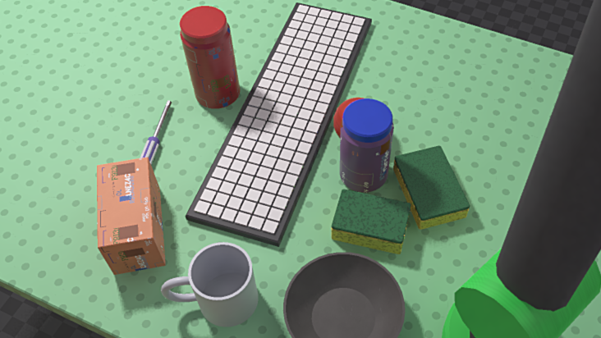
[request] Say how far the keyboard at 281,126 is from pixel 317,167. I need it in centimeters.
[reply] 8
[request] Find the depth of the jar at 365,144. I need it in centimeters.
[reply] 80
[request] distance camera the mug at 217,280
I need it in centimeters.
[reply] 82
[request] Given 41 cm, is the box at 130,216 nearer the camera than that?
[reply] No.
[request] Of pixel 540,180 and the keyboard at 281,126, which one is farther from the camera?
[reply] keyboard at 281,126
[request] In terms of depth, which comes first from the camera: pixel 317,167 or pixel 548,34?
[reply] pixel 317,167
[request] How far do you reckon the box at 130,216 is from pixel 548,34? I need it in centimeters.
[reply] 160
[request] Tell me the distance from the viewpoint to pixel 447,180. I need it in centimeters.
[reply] 86
